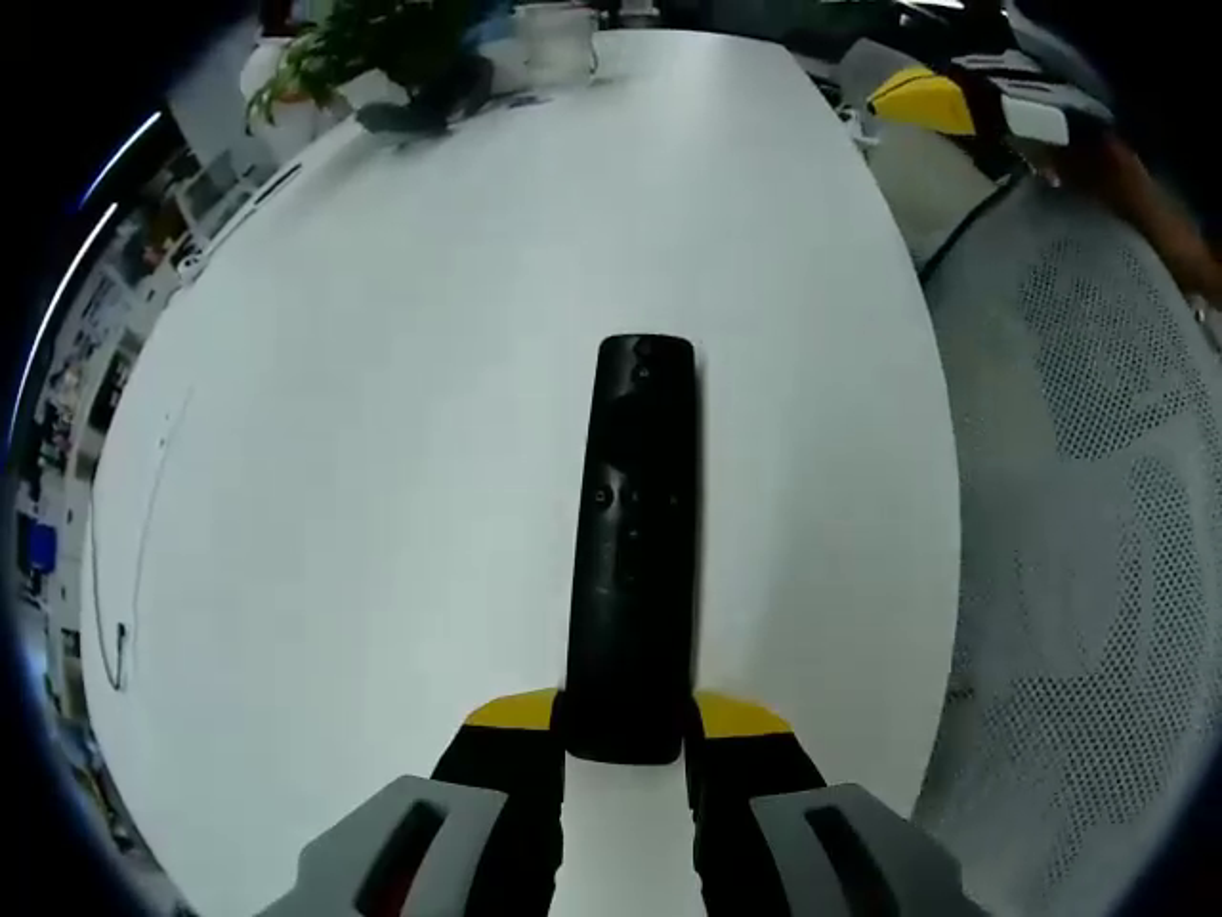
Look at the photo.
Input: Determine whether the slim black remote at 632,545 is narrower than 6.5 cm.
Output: yes
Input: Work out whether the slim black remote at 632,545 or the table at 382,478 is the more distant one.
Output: the table
